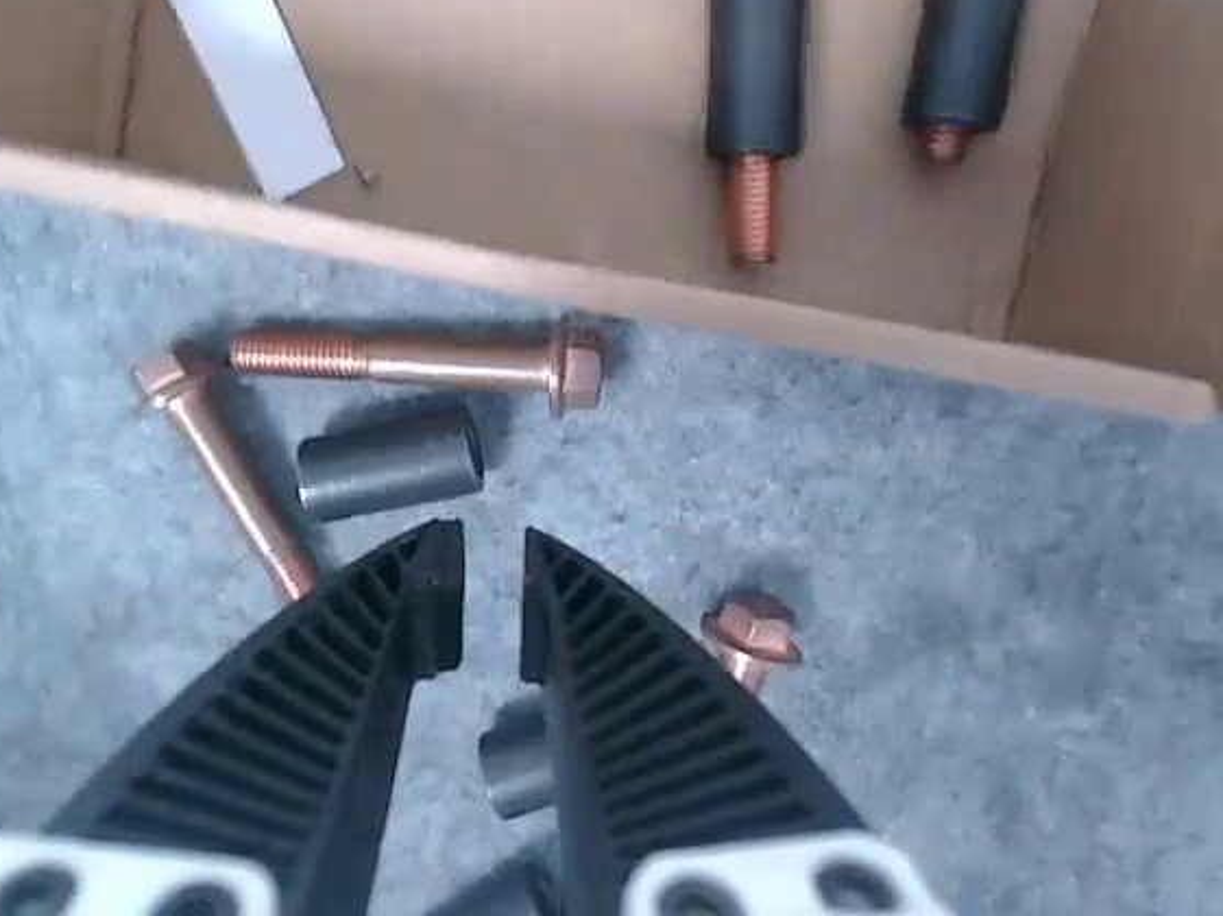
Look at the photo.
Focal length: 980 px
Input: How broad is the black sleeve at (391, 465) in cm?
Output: 1.7
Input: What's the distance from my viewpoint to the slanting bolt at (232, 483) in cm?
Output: 19.6
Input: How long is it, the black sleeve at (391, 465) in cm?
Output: 3.6
